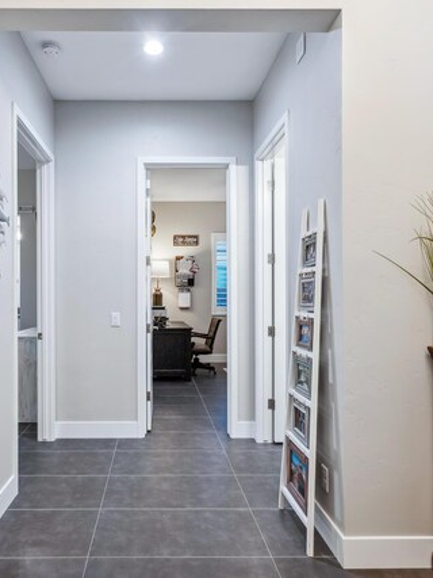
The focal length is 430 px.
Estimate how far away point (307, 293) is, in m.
2.37
